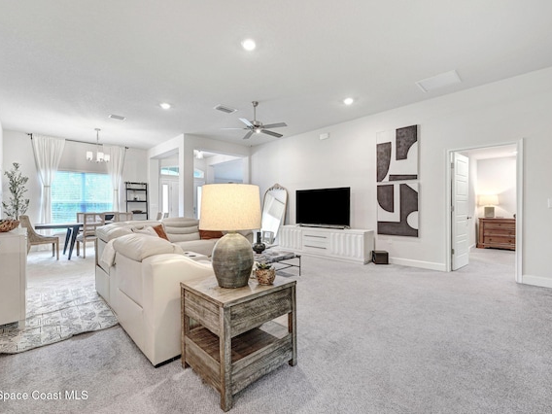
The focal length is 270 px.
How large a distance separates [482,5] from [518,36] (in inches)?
33.4

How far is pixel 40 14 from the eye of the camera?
2363 millimetres

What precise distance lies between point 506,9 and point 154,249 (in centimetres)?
362

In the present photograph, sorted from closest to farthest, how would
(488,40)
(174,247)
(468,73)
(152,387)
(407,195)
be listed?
(152,387) < (174,247) < (488,40) < (468,73) < (407,195)

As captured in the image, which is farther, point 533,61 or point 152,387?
point 533,61

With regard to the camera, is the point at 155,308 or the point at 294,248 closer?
the point at 155,308

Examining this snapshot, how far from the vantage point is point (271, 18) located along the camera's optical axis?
249 cm

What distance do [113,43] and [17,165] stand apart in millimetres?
5150

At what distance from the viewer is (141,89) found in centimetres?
395

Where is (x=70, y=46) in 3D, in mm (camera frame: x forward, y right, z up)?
(2831, -2210, 1727)

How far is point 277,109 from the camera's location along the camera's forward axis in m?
4.85

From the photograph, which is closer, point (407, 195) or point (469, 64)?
point (469, 64)

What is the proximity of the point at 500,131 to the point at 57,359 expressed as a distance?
5.60 metres

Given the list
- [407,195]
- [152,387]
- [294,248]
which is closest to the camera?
[152,387]

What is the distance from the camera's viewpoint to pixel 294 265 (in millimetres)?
4505

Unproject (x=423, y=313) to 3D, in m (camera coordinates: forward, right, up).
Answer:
(2.76, 1.47, -1.06)

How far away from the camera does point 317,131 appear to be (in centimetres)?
620

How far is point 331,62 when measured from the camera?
329cm

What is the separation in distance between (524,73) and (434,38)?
1850 millimetres

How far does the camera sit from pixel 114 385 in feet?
5.25

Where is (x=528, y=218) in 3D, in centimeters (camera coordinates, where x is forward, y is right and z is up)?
(376, 339, -15)

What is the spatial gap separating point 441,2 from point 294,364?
10.3 feet

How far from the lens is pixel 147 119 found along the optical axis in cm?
526
